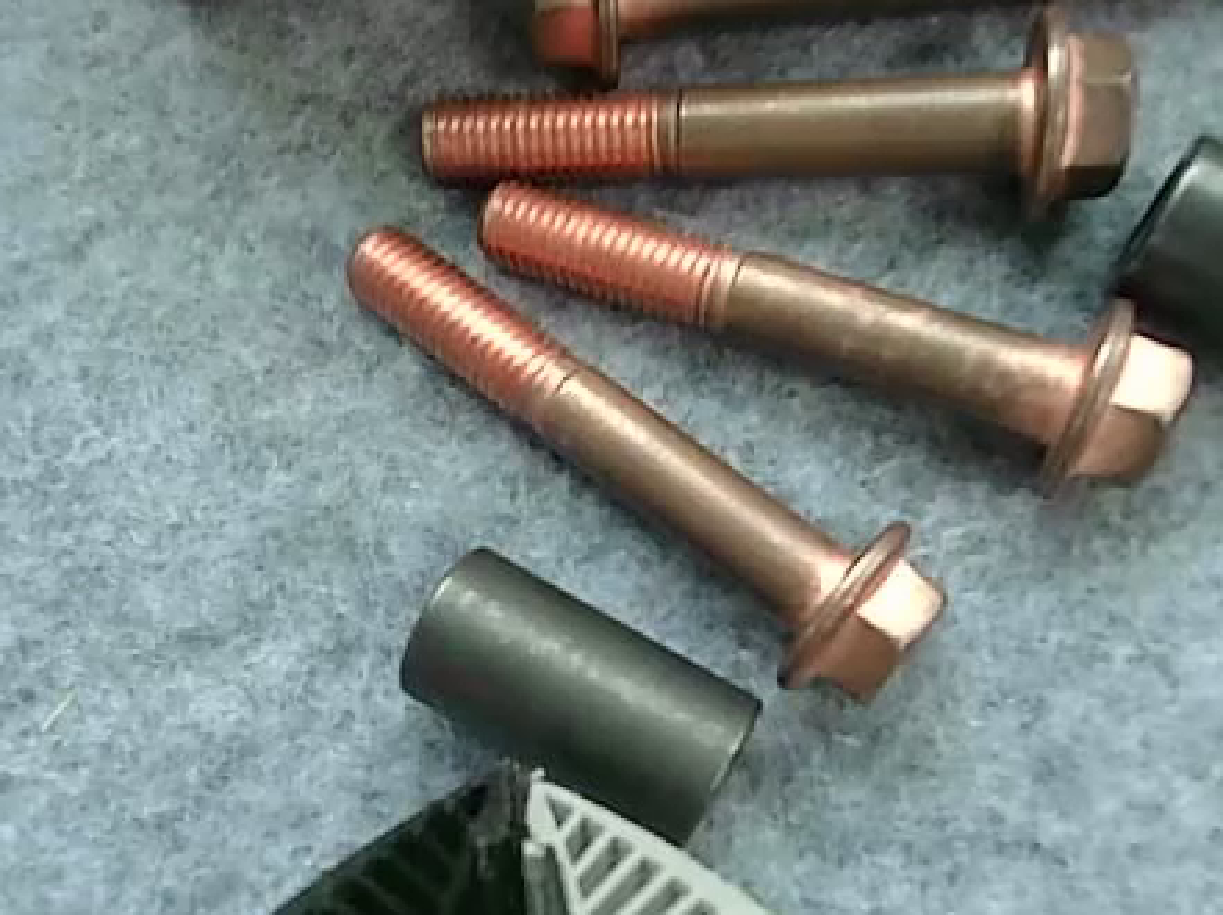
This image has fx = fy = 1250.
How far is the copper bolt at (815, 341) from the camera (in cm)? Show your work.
Real span ≈ 6.0 cm
Endpoints: (596, 299), (1179, 411)
Span in the image = √((1179 - 596)² + (411 - 299)²) = 594 px
Distance = focal length × real span / span in the image = 1250 × 6.0 / 594 = 12.6 cm
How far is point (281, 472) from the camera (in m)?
0.145
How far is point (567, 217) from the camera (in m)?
0.137
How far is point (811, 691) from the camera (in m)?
0.136
